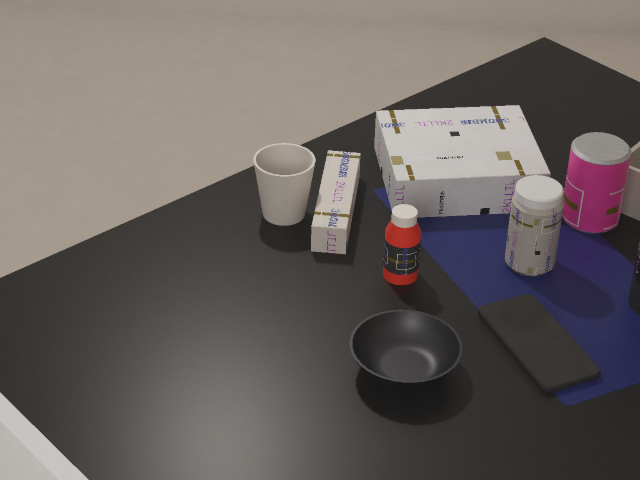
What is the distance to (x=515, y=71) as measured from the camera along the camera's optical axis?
6.815 ft

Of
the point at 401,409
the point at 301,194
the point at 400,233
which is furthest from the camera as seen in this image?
the point at 301,194

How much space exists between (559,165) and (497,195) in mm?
160

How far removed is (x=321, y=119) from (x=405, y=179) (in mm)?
1911

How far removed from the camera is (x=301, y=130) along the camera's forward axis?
3563 mm

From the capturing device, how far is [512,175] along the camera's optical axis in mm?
1732

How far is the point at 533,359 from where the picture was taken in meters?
1.520

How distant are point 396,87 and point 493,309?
2.225m

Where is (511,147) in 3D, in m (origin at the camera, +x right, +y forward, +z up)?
(0.250, 1.786, 0.121)

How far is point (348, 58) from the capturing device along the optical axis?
388.9 cm

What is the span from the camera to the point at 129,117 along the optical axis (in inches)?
141.64

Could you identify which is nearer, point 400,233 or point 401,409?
point 401,409

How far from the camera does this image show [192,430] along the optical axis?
1429 mm

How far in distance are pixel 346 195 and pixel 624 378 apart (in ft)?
1.393

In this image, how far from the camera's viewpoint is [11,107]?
3.626 m

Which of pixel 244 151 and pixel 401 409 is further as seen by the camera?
pixel 244 151

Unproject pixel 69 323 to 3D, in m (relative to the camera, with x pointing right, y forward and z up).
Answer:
(-0.287, 1.567, -0.096)
